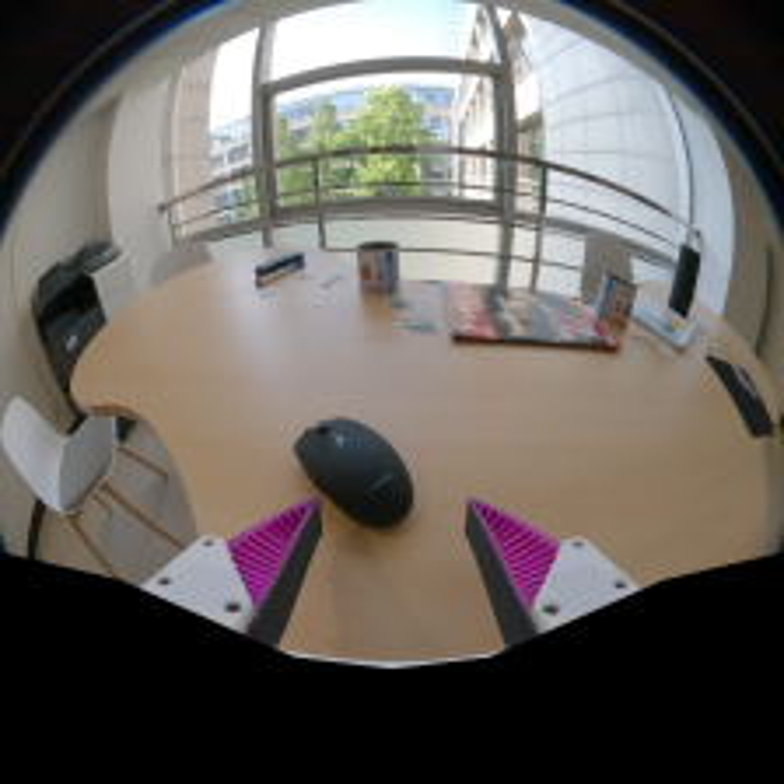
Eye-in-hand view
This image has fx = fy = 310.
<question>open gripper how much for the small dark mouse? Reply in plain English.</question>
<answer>The true width of the small dark mouse is 2.3 in.</answer>
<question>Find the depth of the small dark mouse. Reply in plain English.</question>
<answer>The z-distance from the camera to the small dark mouse is 7.9 in.</answer>
